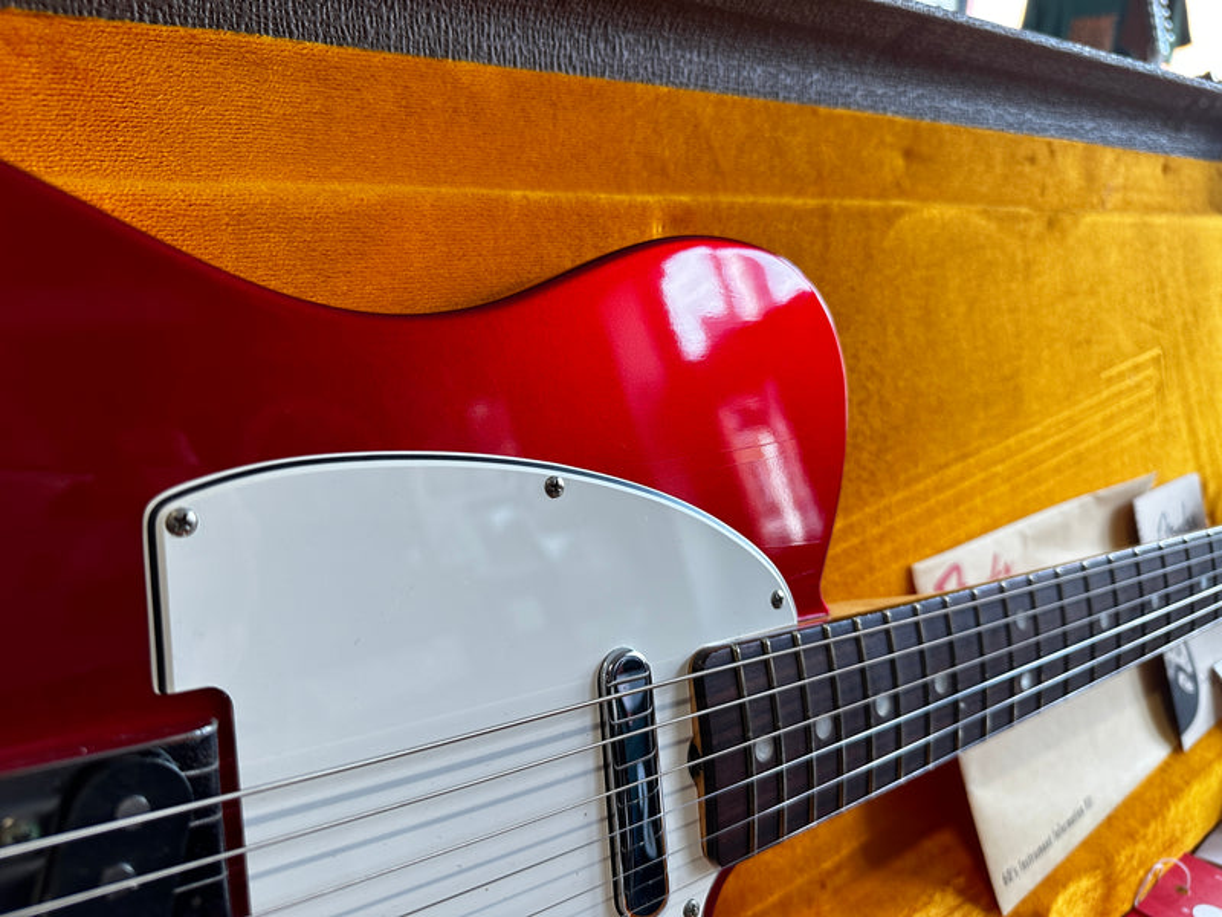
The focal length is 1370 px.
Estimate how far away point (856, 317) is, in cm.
51.7
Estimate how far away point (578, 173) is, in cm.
44.1
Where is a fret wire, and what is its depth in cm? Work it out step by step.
Location: (808, 728)
Edge pixels: (799, 635), (814, 821)
Span in the image = √((814 − 799)² + (821 − 635)²) = 187 px
True span ≈ 5.3 cm
Distance from the camera = focal length × true span ÷ span in the image = 1370 × 5.3 ÷ 187 = 38.8 cm
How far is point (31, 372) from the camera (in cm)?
28.4
